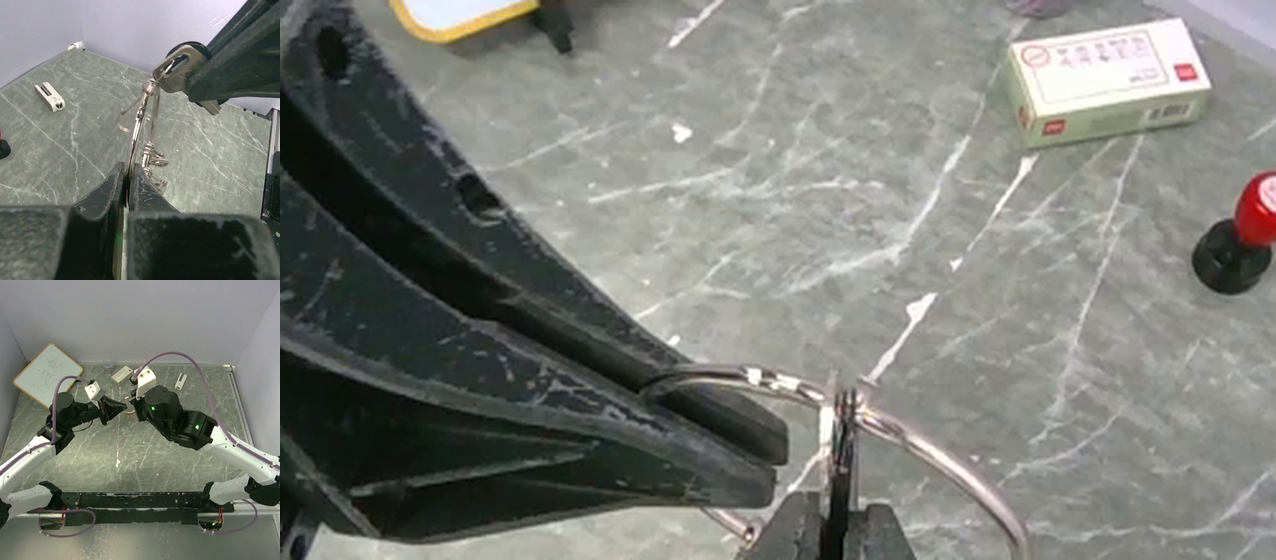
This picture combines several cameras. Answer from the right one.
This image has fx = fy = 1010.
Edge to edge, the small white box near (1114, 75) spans 2.5 inches.
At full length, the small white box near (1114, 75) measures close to 4.7 inches.
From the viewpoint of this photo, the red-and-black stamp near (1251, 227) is 21.1 inches away.
